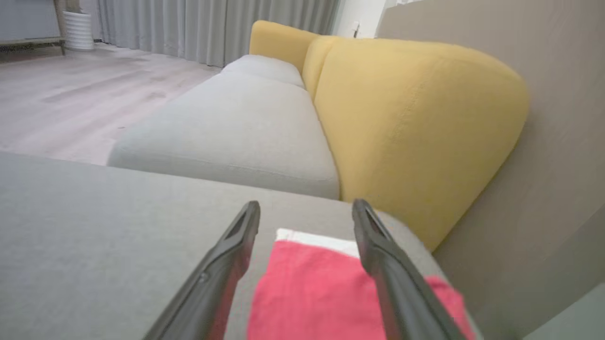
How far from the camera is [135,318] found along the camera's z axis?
0.636ft

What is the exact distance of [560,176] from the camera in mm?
415

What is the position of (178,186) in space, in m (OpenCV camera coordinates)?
(-0.196, -0.004, 0.366)

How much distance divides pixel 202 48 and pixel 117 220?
3.704 m

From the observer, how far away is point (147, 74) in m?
2.177

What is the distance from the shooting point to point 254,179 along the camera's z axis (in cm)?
54.3

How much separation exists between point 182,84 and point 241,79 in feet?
4.401

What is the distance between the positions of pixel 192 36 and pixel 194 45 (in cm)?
10.8

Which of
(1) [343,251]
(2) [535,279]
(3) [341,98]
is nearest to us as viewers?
(1) [343,251]

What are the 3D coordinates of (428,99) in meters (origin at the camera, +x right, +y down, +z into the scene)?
(0.241, -0.172, 0.442)

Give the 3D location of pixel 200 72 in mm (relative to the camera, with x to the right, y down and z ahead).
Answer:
(-1205, -1372, 2718)

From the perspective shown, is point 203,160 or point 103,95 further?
point 103,95

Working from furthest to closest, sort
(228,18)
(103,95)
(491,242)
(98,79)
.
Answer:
(228,18), (98,79), (103,95), (491,242)

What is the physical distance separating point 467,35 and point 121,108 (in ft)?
5.973

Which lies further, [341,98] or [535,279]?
[341,98]

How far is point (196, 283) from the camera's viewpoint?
0.064 meters

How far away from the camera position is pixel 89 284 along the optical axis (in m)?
0.205

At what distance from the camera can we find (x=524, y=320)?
51.0 centimetres

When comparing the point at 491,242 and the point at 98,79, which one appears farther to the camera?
the point at 98,79

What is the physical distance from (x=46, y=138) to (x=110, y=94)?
2.450 feet

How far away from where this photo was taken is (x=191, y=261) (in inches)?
9.96

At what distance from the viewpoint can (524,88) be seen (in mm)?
453

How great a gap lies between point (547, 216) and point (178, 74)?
9.807ft
